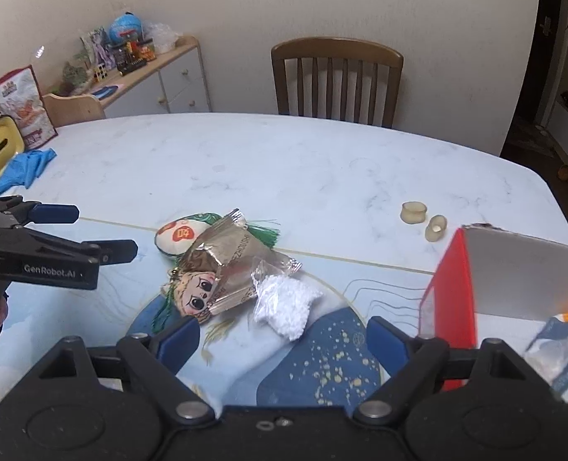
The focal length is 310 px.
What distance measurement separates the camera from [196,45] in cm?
90.1

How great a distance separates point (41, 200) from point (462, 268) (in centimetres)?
63.7

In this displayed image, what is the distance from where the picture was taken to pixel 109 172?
0.461m

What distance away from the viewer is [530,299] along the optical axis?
0.198 meters

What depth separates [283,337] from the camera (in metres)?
0.249

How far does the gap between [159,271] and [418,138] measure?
419 mm

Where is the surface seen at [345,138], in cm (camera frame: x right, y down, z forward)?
(9.3, -14.2, 45.2)

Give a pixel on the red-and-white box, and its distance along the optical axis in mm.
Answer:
(454, 293), 168 mm

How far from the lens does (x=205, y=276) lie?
0.819 feet

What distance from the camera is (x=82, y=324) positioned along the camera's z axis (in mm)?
268

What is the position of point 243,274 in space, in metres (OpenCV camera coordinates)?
(-0.034, 0.038, 0.259)

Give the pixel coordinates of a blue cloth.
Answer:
(21, 170)

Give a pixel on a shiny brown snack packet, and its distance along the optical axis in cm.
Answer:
[231,256], 25.8 cm

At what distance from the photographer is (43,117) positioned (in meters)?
0.584

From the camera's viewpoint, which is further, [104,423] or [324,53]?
[324,53]

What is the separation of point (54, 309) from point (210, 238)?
0.739 feet

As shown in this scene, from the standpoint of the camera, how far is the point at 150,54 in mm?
872

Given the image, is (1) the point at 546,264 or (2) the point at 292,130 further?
(2) the point at 292,130

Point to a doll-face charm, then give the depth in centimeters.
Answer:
(196, 293), 24.6 centimeters

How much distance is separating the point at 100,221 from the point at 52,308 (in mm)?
143

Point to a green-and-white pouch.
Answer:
[179,233]

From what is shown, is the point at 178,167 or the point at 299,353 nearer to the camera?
the point at 299,353
